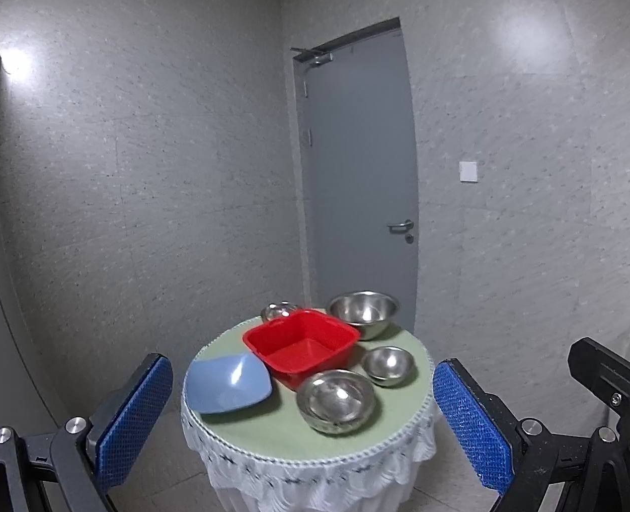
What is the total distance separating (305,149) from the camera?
1802 mm

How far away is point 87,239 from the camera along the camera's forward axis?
1.142 m

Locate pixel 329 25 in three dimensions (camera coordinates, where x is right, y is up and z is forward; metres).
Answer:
(0.093, 1.256, 1.374)

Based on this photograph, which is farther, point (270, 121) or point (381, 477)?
point (270, 121)

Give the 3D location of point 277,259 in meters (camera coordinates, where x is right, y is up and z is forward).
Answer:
(-0.231, -0.022, 1.905)

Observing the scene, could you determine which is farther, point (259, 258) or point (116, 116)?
point (259, 258)

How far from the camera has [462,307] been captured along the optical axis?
1.294 metres

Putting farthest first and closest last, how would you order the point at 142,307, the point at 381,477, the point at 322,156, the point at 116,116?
the point at 322,156 → the point at 142,307 → the point at 116,116 → the point at 381,477

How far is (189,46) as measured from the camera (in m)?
1.255

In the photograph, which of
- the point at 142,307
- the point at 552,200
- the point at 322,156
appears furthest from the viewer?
the point at 322,156

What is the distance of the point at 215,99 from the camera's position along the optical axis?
143.7 cm

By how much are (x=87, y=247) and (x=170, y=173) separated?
1.766ft

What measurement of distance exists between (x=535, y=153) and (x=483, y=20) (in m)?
0.567

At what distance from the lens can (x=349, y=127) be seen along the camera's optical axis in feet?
5.042

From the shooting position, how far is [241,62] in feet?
4.852

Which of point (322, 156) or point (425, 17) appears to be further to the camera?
point (322, 156)

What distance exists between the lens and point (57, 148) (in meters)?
0.958

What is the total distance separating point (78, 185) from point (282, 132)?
1.170 metres

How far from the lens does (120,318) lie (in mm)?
1305

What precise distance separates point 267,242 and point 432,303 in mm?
990

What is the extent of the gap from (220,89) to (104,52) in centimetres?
67.0

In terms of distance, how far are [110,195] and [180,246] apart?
0.448 metres

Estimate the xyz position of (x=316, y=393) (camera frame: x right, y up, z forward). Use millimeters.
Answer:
(4, -257, 547)
